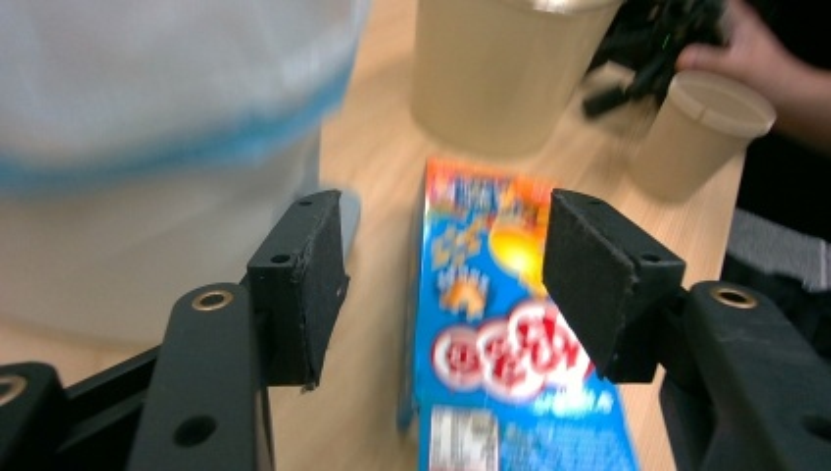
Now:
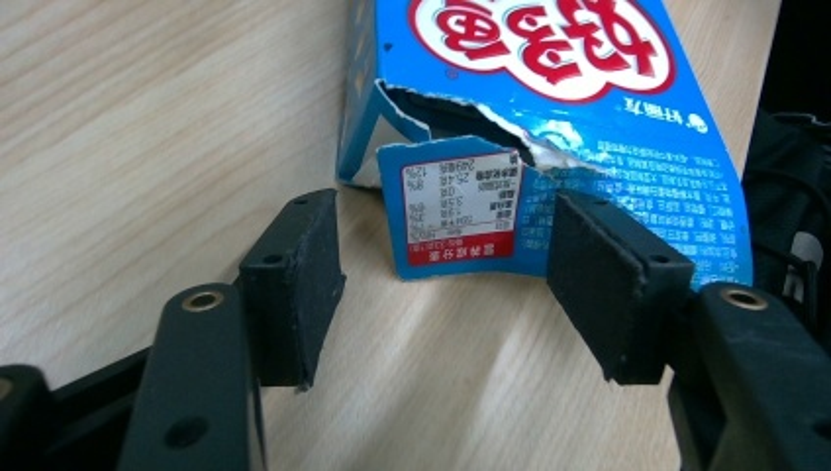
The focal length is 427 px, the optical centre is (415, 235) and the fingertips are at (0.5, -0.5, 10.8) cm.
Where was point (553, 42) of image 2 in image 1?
[514, 352]
